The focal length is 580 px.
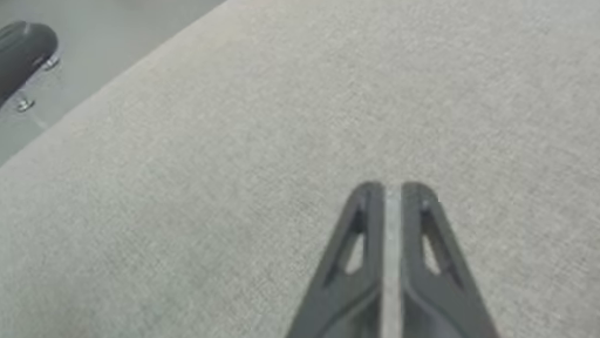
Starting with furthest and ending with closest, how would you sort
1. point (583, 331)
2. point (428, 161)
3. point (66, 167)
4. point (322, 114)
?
point (66, 167)
point (322, 114)
point (428, 161)
point (583, 331)

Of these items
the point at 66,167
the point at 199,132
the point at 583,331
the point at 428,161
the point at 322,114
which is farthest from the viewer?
the point at 66,167

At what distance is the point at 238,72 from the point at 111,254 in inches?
6.23

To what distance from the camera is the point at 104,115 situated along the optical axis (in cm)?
46.5

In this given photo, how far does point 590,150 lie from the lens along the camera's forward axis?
23.2cm

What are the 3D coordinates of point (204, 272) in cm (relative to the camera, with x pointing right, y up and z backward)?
(-4.4, -4.9, -28.3)

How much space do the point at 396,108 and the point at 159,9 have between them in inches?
63.82

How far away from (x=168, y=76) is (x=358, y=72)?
0.593 ft

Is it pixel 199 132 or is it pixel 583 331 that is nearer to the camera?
pixel 583 331

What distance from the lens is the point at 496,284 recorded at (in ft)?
0.679

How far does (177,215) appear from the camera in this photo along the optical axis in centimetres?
32.6

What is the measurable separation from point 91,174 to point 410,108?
0.719ft

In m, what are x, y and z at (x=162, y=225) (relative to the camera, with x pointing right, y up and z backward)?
(-0.073, -0.030, -0.325)

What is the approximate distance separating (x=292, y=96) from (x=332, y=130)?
0.056m

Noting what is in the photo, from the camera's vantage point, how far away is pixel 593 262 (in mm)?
195

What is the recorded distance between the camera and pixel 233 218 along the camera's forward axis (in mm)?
301

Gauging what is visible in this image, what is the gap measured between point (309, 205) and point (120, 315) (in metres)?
0.106

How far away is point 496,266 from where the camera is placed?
0.695 feet

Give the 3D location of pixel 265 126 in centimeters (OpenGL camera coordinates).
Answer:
(-2.0, 2.6, -35.1)

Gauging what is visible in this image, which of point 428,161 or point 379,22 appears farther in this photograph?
point 379,22

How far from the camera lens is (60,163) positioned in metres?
0.437

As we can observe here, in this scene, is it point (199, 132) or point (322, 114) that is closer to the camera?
point (322, 114)

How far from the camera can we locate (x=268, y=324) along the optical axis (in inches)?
9.53
